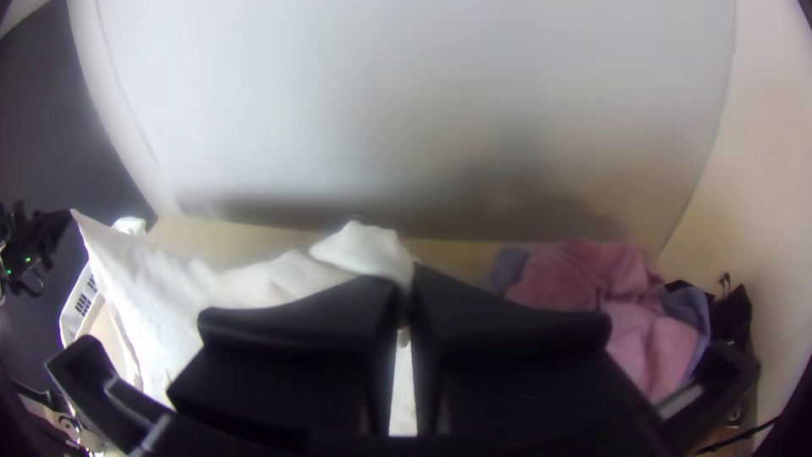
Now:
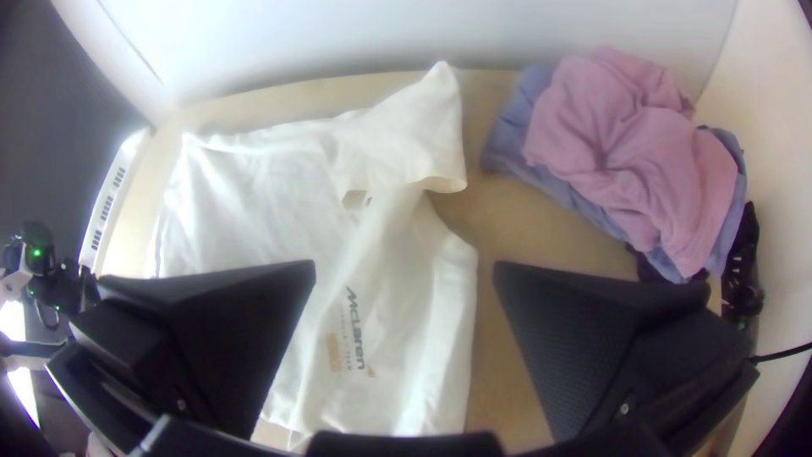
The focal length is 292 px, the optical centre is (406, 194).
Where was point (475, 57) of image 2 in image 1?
[460, 210]
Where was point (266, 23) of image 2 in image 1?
[264, 151]
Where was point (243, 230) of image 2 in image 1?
hidden
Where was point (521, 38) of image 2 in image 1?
[505, 192]
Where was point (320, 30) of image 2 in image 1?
[314, 169]
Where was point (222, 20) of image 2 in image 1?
[223, 136]
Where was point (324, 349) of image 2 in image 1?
out of view
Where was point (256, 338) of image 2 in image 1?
on the gripper
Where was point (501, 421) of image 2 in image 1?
out of view
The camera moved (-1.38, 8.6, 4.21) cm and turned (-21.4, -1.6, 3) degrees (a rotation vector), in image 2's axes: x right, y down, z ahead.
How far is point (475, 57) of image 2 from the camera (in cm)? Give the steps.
In image 1: (460, 210)
Lens distortion: too large to triangulate
Depth ≈ 56.5 cm
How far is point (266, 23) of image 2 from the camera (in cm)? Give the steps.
In image 1: (264, 151)
Lens distortion: too large to triangulate
Depth ≈ 56.7 cm
